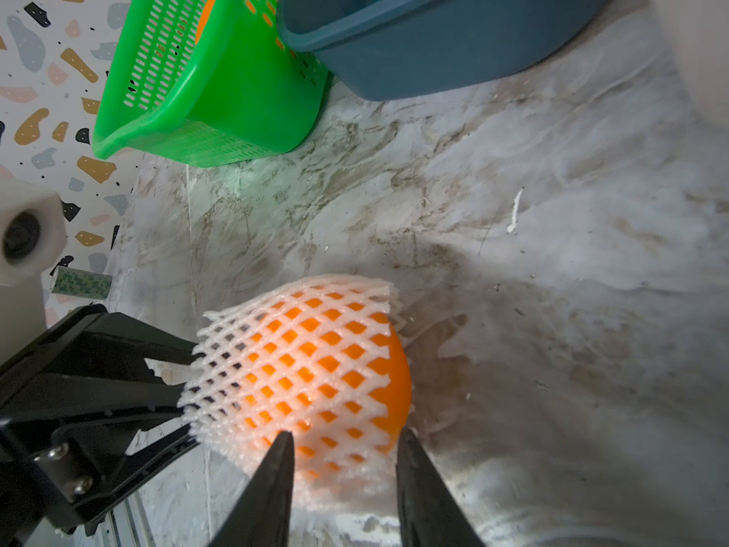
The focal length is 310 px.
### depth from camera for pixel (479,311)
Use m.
The depth is 0.138 metres.

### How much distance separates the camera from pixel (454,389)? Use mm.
Depth: 137 millimetres.

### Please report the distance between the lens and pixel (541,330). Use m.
Roughly 0.123 metres.

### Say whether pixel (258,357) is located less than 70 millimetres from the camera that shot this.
Nope.

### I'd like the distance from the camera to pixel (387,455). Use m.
About 0.100 metres.

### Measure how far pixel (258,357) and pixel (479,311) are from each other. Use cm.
Estimated: 9.4 centimetres.

